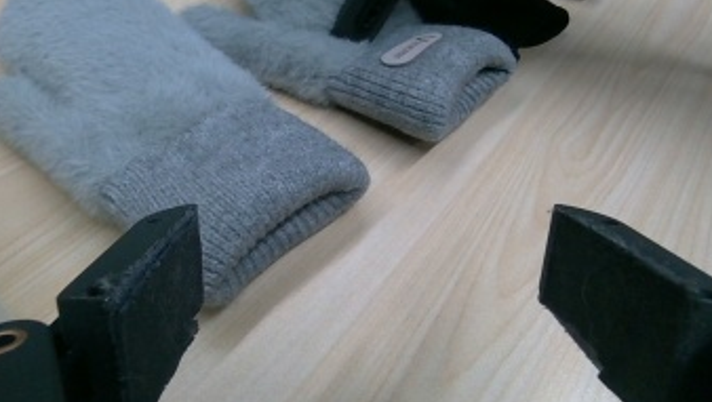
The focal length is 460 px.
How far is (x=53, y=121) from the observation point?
185 millimetres

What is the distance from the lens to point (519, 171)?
8.68 inches

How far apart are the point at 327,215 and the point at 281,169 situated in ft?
0.092

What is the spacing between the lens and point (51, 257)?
6.57 inches

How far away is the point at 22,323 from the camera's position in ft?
0.200

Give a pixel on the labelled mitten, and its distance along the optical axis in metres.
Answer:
(382, 55), 0.222 metres

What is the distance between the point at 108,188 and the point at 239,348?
0.074 meters

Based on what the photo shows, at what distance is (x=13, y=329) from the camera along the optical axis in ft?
0.196

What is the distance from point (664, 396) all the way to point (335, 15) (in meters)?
0.232

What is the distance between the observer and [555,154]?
23.0cm

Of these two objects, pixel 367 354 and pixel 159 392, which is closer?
pixel 159 392

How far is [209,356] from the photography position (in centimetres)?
14.9

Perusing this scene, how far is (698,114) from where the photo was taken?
0.263 metres

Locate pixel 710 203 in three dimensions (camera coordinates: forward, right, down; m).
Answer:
(0.218, 0.163, 0.001)

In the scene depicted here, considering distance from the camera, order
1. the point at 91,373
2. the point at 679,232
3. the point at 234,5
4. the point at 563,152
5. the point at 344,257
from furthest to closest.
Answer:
the point at 234,5, the point at 563,152, the point at 679,232, the point at 344,257, the point at 91,373

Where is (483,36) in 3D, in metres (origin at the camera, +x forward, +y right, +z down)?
(0.232, 0.063, -0.082)

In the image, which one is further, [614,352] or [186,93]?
[186,93]

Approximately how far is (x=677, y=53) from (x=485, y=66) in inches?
6.38
